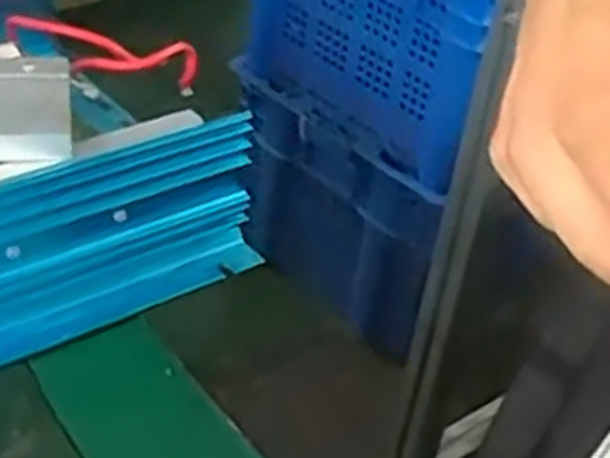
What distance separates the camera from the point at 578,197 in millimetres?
209

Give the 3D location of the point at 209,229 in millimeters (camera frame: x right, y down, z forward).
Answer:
(-43, 0, 470)

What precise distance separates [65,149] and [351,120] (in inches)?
39.93

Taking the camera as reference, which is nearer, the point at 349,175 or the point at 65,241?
the point at 65,241

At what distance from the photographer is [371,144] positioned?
138.0 centimetres

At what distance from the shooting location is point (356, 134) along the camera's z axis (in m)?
1.394

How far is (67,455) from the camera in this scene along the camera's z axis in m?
0.382

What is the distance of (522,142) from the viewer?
8.70 inches

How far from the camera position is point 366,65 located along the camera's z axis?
1.355m

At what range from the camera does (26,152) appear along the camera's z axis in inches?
15.85

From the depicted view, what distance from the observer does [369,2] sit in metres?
1.304

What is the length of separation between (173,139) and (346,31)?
0.950 metres

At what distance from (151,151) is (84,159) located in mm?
32

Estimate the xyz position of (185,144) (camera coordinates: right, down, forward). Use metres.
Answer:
(-0.050, -0.035, 0.441)

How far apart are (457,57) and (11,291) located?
2.940 ft

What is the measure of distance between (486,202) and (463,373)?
37.9cm

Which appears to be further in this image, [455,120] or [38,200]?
[455,120]

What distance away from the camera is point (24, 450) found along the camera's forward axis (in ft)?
1.256

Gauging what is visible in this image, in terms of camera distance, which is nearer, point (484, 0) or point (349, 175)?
point (484, 0)

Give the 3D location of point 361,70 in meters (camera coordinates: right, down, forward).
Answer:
(0.072, -0.204, 1.362)

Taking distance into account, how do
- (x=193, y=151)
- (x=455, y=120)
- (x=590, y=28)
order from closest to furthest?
(x=590, y=28) < (x=193, y=151) < (x=455, y=120)

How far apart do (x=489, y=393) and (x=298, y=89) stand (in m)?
0.481

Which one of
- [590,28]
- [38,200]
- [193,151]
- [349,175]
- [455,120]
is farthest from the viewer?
[349,175]
